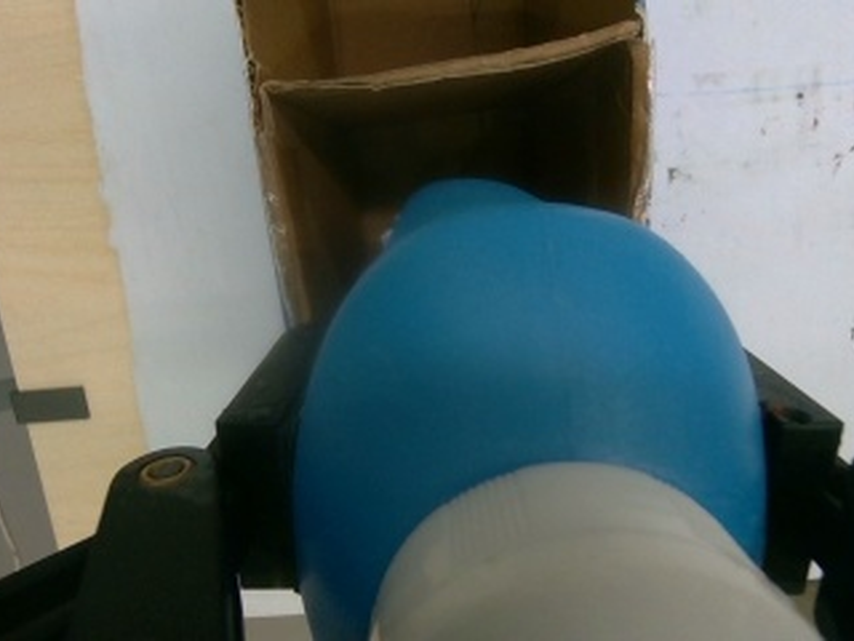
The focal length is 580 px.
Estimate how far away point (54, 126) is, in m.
0.320
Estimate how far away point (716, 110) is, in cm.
30.7
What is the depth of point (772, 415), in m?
0.080
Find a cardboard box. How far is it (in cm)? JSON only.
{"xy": [516, 73], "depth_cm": 15.8}
